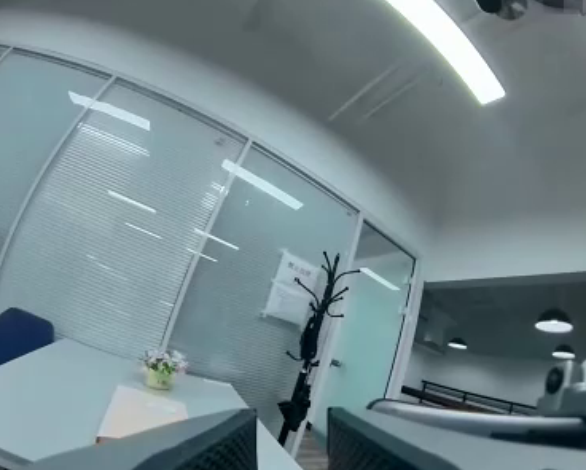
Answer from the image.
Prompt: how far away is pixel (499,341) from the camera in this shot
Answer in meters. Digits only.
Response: 4.22

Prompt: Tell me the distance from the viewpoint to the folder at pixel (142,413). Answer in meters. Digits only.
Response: 0.47

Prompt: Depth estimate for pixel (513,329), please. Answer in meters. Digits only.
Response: 4.10

